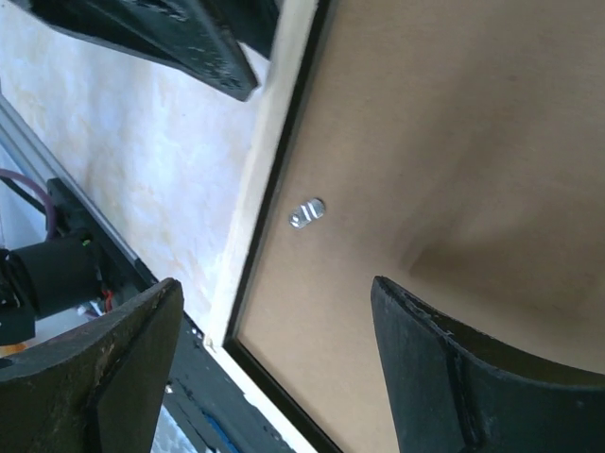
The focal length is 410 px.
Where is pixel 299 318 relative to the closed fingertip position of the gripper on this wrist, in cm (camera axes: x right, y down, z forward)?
(0.8, 2.4, 5.2)

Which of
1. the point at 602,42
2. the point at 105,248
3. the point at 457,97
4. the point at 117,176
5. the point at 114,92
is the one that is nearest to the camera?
the point at 602,42

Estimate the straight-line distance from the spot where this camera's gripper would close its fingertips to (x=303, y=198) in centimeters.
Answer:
4.5

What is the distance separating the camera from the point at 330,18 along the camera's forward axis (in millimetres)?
145

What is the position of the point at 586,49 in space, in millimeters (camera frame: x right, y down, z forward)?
(71, -44, 104)

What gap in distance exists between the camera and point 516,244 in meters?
0.13

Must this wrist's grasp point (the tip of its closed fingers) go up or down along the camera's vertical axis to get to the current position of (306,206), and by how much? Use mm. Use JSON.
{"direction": "up", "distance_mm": 30}

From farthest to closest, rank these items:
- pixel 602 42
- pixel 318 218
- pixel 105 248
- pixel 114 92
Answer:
pixel 105 248 → pixel 114 92 → pixel 318 218 → pixel 602 42

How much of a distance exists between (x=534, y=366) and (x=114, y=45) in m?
0.16

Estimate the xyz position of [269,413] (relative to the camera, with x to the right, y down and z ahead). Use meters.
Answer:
(-0.018, 0.103, 0.222)

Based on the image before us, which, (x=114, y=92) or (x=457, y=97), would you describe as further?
(x=114, y=92)

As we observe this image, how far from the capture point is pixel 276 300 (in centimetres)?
20.8

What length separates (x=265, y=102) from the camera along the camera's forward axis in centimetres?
16.3

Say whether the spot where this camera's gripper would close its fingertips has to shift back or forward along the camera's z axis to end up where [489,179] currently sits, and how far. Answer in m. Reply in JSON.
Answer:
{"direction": "back", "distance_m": 0.022}

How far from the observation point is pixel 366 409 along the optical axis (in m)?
0.19

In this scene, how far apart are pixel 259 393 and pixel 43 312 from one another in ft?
0.69

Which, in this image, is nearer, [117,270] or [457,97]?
[457,97]

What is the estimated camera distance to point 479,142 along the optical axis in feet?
0.41

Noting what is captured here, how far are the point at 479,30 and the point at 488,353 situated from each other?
0.292ft

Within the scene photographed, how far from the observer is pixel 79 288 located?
334mm

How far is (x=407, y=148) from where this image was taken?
0.14 metres

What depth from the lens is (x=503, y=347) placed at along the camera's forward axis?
87mm

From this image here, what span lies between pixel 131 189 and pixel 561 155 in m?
0.27

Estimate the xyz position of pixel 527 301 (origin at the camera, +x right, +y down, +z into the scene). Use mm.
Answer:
(70, 24, 129)

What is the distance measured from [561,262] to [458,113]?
53mm

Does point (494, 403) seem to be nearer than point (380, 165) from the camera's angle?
Yes

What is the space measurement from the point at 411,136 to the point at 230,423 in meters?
0.25
